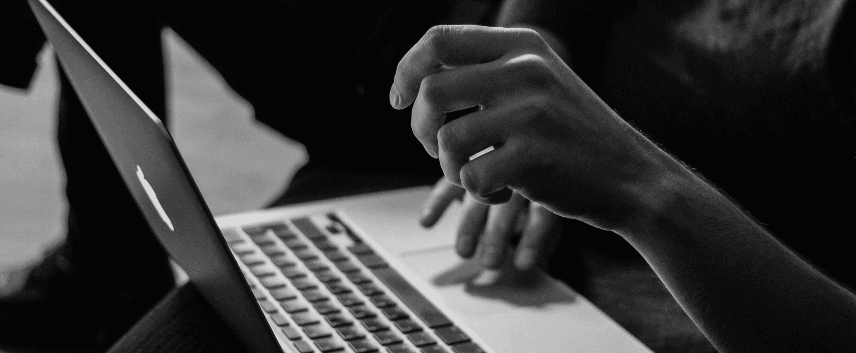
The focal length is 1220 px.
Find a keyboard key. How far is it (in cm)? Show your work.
Position in the image: (412, 297)
Edges: (376, 268), (445, 325)
Size in pixels = √((445 - 376)² + (325 - 268)²) = 89 px
Real size ≈ 5.1 cm
Depth = focal length × real size / size in pixels = 1220 × 5.1 / 89 = 69.9 cm
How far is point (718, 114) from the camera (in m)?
0.849
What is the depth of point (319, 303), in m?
0.692
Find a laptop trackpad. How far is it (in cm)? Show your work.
Position in the image: (483, 295)
Edges: (400, 257), (571, 302)
Size in pixels = √((571 - 400)² + (302 - 257)²) = 177 px
Real size ≈ 10.6 cm
Depth = focal length × real size / size in pixels = 1220 × 10.6 / 177 = 73.1 cm
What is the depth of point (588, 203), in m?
0.575
